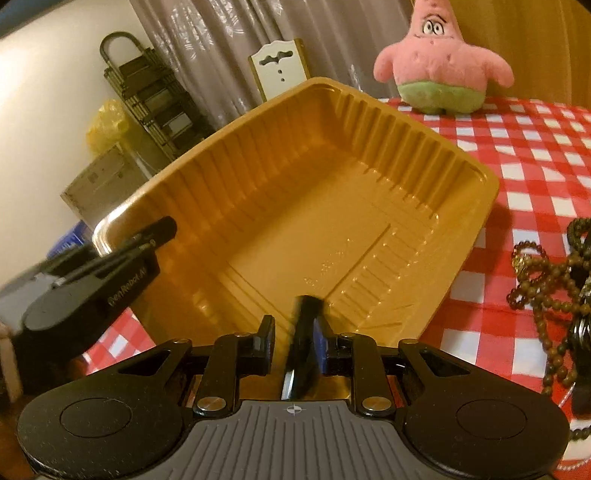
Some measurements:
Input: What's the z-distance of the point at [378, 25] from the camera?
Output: approximately 100.2cm
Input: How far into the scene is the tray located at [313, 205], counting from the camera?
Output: approximately 27.0cm
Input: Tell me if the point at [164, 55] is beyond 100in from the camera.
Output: no
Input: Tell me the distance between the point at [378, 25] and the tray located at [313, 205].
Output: approximately 128.4cm
